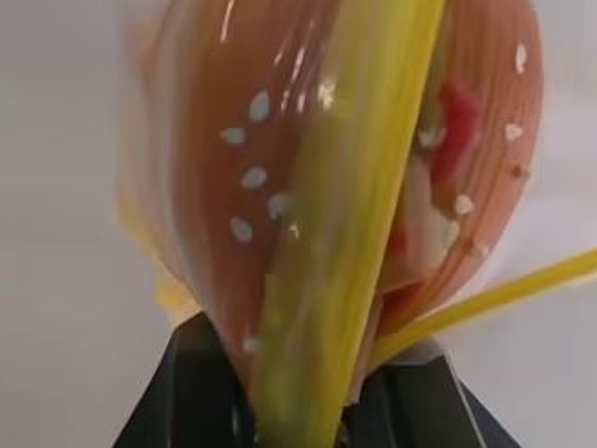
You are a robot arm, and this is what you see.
Operator: How far is the orange snack at pixel 260,117 from me, looking through this camera?
1) 1.1 inches 2) 1.7 inches 3) 2.6 inches
Robot: 3) 2.6 inches
Operator: What's the distance between pixel 316,8 and the orange snack at pixel 260,117?
Robot: 0.4 inches.
Operator: If I'm looking through this camera, how far away is pixel 313,394?
1) 2.6 inches 2) 0.6 inches 3) 1.3 inches
Robot: 1) 2.6 inches
Operator: How far is pixel 285,196 from where the picture was taken?
1) 12.3 inches 2) 4.3 inches 3) 2.5 inches 4) 7.3 inches
Robot: 3) 2.5 inches
Operator: How far does pixel 393,224 lie from the point of view of this shot?
1) 2.7 inches 2) 1.6 inches
Robot: 1) 2.7 inches
Operator: How long would a straight line from pixel 393,224 to pixel 282,426 be?
1) 0.9 inches 2) 2.7 inches 3) 1.5 inches
Robot: 1) 0.9 inches
Operator: How far off is pixel 524,125 from whoever took this picture?
1) 5.2 inches 2) 3.2 inches
Robot: 2) 3.2 inches
